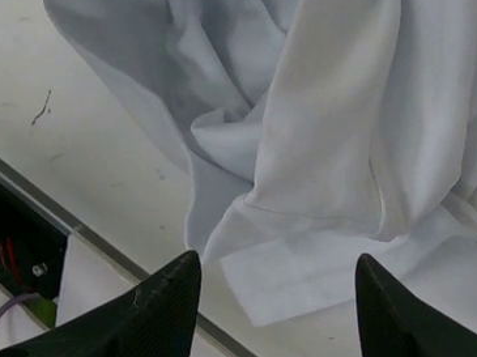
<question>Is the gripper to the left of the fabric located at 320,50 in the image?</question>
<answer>Yes.</answer>
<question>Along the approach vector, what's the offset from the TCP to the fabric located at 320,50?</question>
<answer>For the fingertips to be even with the fabric located at 320,50, the arm must advance 9.1 centimeters.</answer>
